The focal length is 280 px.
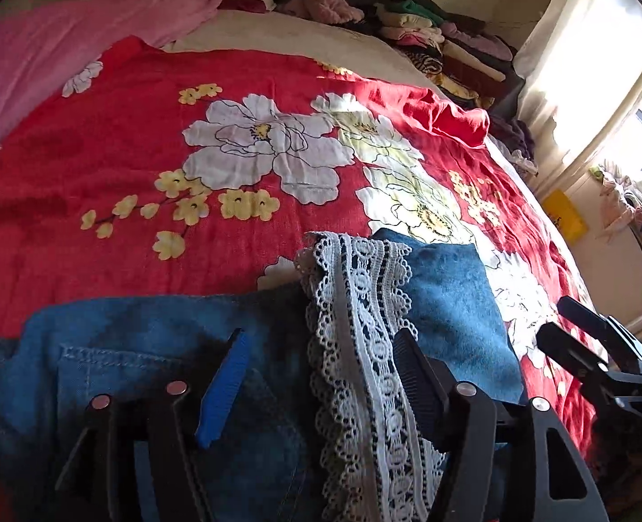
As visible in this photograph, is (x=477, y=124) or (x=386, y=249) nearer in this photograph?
(x=386, y=249)

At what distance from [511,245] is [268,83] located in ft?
1.191

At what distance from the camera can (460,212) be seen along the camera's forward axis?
0.295 metres

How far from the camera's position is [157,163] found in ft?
0.619

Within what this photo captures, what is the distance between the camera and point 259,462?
10.0cm

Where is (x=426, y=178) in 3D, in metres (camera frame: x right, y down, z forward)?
(0.126, -0.099, 0.301)

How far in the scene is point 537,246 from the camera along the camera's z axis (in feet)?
0.996

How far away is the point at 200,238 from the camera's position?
0.168m

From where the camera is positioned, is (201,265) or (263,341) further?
(201,265)

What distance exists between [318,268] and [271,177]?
109 millimetres

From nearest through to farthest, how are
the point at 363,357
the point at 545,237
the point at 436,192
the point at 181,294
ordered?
the point at 363,357 → the point at 181,294 → the point at 436,192 → the point at 545,237

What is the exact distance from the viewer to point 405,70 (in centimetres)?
80.3

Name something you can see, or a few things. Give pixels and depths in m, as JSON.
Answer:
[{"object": "red floral bedspread", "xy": [96, 161], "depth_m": 0.168}]

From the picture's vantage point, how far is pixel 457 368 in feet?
0.502

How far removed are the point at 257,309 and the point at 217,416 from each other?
0.245 ft

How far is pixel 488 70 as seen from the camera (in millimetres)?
1199

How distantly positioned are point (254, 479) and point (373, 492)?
0.183ft

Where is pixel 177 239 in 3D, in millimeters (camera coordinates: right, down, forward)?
(-93, -14, 162)
